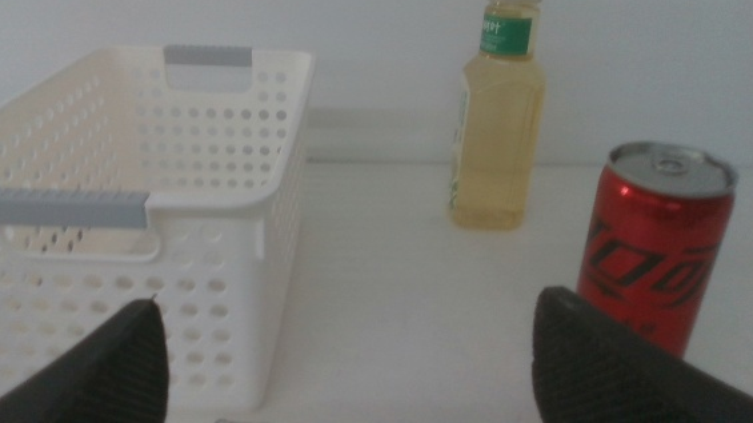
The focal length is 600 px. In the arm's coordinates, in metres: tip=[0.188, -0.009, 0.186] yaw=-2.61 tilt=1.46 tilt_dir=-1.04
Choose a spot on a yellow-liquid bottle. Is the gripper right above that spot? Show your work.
Yellow-liquid bottle: pixel (504, 75)
Spot straight below the gripper: below the picture
Gap right in the picture ≈ 0.127 m
Gap up in the picture ≈ 0.343 m
Picture right, in the arm's axes = (cos(yaw), sin(yaw)) = (cos(-2.61), sin(-2.61)) = (-0.862, -0.507)
Picture up, in the arm's axes = (-sin(yaw), cos(yaw)) = (0.507, -0.862)
Move = gap right × picture right + gap up × picture up = 0.127 × (-0.862, -0.507) + 0.343 × (0.507, -0.862) = (0.064, -0.360) m
Goal = tip + move = (0.188, -0.009) + (0.064, -0.360) = (0.252, -0.369) m
Length of the move = √(0.064² + (-0.360)²) = 0.366 m
Lined up (within 0.02 m)? 0.366 ≥ 0.02, so no
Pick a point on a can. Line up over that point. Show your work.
Can: pixel (664, 202)
Spot straight below the gripper: below the picture
Gap right in the picture ≈ 0.143 m
Gap up in the picture ≈ 0.136 m
Picture right, in the arm's axes = (cos(yaw), sin(yaw)) = (cos(-2.61), sin(-2.61)) = (-0.862, -0.507)
Picture up, in the arm's axes = (-sin(yaw), cos(yaw)) = (0.507, -0.862)
Move = gap right × picture right + gap up × picture up = 0.143 × (-0.862, -0.507) + 0.136 × (0.507, -0.862) = (-0.054, -0.190) m
Goal = tip + move = (0.188, -0.009) + (-0.054, -0.190) = (0.134, -0.199) m
Length of the move = √((-0.054)² + (-0.190)²) = 0.198 m
Already lined up (within 0.02 m)? 0.198 ≥ 0.02, so no
